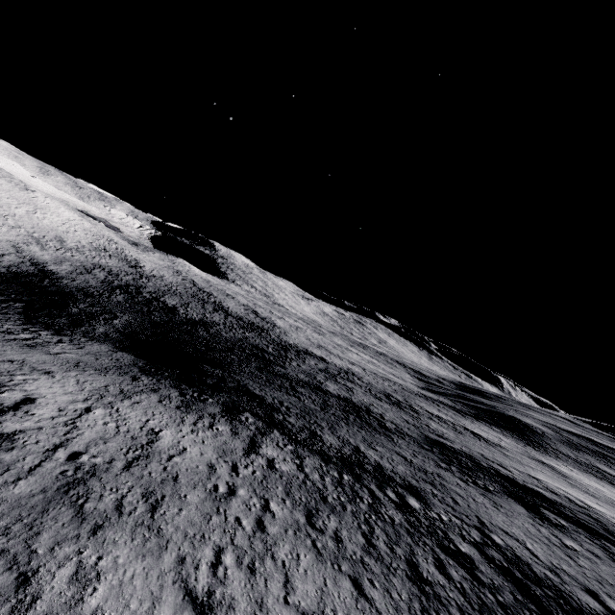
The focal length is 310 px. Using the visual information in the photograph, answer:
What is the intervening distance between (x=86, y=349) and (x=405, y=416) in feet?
130

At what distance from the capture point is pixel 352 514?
15172 mm

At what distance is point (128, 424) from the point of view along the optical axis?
17172 millimetres

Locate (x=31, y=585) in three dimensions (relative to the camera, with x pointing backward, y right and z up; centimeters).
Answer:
(-714, -642, -646)

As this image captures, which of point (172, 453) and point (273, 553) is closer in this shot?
point (273, 553)

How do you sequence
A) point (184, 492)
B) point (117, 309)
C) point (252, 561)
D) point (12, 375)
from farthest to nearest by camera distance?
point (117, 309)
point (12, 375)
point (184, 492)
point (252, 561)

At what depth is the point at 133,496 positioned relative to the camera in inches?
445

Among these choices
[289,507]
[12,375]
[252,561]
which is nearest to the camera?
[252,561]

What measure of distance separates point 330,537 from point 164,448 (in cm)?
902

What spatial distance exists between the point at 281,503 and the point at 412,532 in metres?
6.91

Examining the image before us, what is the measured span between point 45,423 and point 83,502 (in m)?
6.54

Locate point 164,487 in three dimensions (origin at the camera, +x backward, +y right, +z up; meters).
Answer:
(-12.43, -5.77, -7.28)

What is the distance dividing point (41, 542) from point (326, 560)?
9.01 metres

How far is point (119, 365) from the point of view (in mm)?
30016

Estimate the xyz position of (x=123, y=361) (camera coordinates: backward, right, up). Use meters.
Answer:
(-31.95, -19.12, -5.64)

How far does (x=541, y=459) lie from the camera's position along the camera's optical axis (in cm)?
4638

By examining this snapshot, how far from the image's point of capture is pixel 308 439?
77.4 feet

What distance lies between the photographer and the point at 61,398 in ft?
59.1

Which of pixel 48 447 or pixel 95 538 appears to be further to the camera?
pixel 48 447

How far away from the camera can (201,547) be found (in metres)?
10.0

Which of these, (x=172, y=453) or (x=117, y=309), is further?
(x=117, y=309)

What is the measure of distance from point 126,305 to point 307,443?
5153 cm

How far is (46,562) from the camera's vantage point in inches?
307
